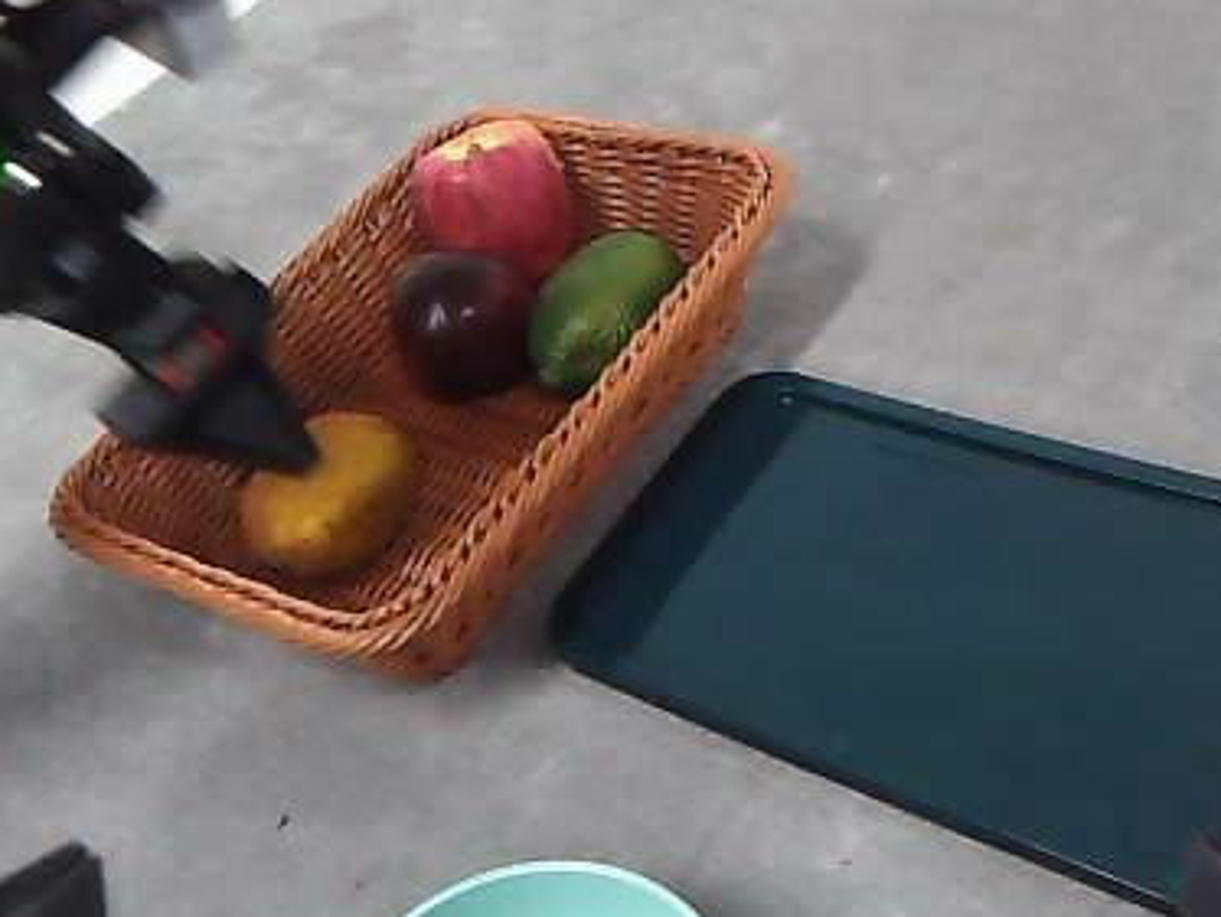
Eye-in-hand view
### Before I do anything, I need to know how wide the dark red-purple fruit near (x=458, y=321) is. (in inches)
2.1 inches

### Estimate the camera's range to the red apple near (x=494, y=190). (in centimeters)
63.3 centimeters

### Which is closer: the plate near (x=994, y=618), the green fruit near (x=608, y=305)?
the plate

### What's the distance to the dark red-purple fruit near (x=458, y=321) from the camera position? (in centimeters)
59.5 centimeters

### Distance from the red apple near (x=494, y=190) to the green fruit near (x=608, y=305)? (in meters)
0.090 meters

